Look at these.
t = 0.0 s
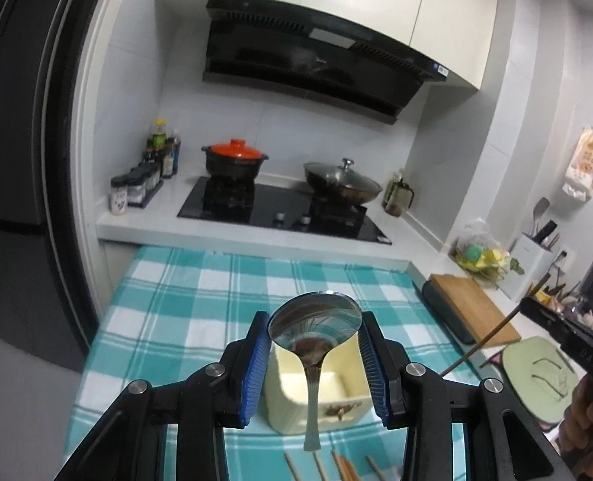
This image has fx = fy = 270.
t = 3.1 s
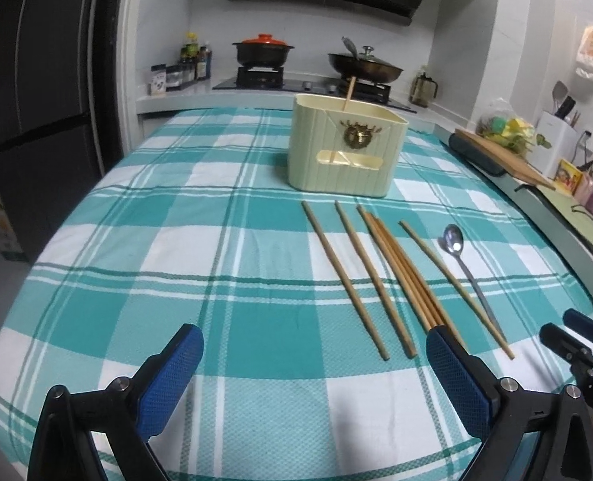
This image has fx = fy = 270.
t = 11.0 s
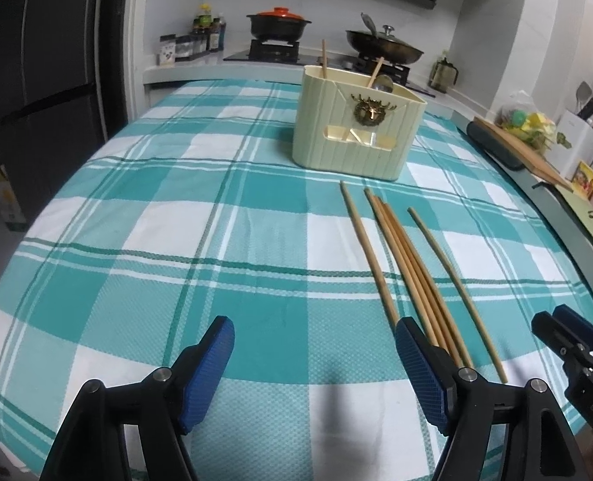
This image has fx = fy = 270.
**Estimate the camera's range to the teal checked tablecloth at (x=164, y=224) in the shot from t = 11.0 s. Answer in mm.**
about 241 millimeters

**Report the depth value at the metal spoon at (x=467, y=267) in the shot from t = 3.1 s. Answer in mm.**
about 288 millimeters

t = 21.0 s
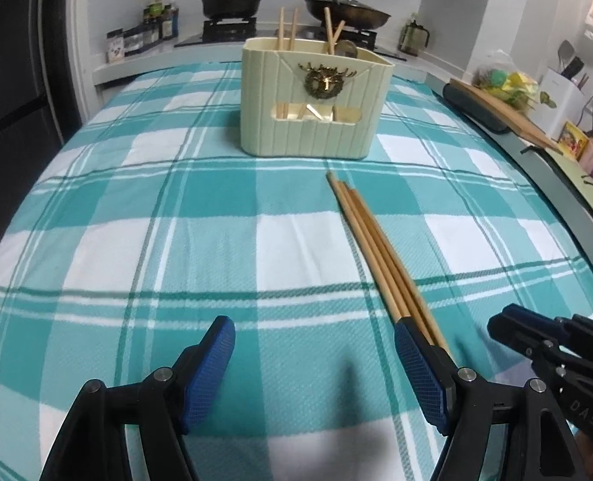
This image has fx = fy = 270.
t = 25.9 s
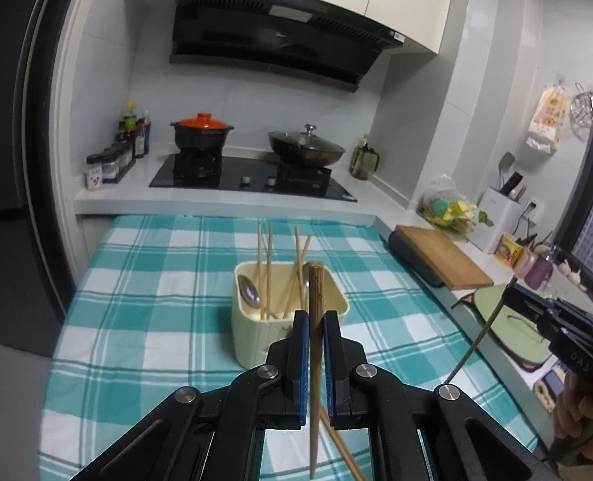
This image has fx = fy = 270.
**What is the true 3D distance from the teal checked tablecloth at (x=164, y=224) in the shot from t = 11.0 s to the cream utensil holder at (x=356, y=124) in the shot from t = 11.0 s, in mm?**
about 244 millimeters

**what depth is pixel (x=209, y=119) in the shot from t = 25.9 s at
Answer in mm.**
about 884 millimeters

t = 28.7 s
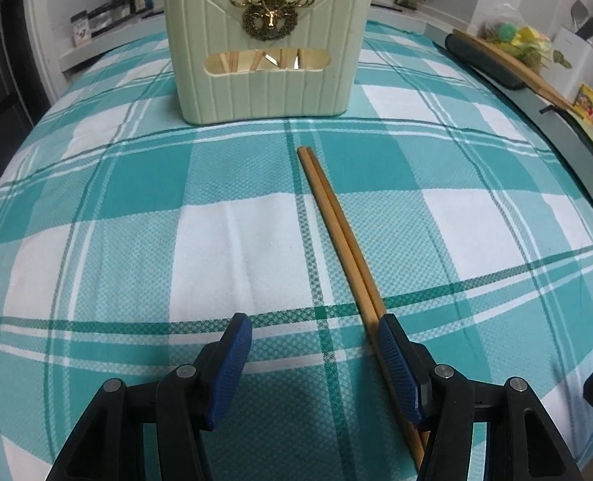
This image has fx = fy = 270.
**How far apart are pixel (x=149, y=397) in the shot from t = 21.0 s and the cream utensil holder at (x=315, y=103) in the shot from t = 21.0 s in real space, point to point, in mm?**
about 270 millimeters

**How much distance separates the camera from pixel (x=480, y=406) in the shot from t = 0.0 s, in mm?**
about 56 millimeters

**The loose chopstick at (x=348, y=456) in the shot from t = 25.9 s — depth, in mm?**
about 275 millimeters

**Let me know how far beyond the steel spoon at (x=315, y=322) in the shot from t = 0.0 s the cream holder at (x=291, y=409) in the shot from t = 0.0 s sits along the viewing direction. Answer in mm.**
about 187 millimeters

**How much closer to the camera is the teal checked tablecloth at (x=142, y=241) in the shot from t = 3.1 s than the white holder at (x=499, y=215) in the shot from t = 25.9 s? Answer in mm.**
540 millimeters

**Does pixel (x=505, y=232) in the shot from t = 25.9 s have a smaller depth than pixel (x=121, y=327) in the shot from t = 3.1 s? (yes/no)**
no

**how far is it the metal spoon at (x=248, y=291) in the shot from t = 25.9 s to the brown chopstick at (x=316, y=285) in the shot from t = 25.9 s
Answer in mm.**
about 302 millimeters

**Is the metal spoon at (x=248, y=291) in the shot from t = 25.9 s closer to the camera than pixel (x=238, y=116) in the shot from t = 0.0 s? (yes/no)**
yes

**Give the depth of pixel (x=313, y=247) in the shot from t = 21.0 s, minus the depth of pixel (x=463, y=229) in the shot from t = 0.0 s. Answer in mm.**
-740 millimeters

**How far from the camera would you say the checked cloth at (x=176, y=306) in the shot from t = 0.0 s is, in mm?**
about 530 millimeters

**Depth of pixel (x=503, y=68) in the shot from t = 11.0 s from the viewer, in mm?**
about 622 millimeters

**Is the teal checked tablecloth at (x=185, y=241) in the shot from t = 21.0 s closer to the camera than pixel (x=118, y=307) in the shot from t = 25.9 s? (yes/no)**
yes

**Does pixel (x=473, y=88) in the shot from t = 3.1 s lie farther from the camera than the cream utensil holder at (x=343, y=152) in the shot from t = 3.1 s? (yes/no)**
yes

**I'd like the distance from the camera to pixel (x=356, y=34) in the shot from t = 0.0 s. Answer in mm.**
about 665 millimeters

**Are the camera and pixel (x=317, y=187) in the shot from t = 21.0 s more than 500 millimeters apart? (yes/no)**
no

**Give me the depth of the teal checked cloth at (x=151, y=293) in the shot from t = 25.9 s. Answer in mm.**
about 469 millimeters

